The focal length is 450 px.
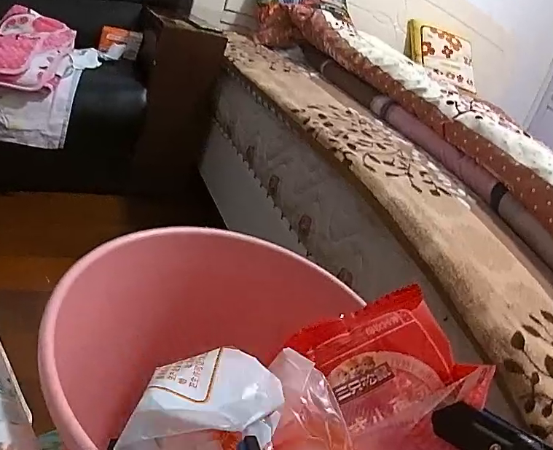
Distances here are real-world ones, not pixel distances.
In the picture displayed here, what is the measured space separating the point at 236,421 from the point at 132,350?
0.227 m

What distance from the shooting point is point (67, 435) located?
15.3 cm

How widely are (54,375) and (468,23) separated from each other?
246.3 cm

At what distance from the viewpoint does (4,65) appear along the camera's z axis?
0.913 m

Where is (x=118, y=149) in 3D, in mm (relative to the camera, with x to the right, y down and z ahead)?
(-421, -223, 1179)

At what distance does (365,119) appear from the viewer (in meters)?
0.952

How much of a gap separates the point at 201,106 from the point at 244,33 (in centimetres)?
63.7

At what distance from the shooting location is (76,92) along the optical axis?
1.052 meters

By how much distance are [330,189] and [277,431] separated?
66.7 centimetres

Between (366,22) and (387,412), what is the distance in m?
1.977

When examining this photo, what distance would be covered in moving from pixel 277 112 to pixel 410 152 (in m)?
0.286

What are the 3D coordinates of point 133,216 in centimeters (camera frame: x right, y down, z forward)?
(-39.9, -3.3, 123.1)

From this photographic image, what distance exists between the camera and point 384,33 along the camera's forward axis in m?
1.903

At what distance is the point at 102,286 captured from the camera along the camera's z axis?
0.257 metres

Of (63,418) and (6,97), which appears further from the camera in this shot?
(6,97)

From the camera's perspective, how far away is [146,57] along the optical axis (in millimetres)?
1217

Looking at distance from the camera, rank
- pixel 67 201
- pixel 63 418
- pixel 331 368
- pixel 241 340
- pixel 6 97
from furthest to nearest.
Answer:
1. pixel 67 201
2. pixel 6 97
3. pixel 241 340
4. pixel 331 368
5. pixel 63 418

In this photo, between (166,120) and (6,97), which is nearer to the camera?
(6,97)

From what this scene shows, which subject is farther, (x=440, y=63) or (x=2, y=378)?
(x=440, y=63)

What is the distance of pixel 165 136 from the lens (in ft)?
4.004

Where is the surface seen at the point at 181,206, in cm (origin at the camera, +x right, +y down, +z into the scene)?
(-28.3, -6.1, 134.7)

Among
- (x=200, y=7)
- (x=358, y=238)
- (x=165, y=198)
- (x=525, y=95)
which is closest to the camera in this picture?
(x=358, y=238)

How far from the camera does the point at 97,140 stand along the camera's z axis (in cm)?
113.6
